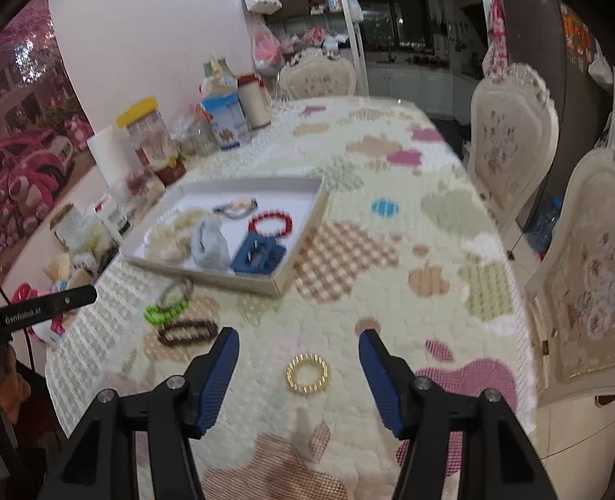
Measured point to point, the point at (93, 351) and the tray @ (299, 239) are 14.4 in apart.
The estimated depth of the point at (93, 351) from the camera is 10.3 in.
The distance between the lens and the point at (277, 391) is 8.1 in.
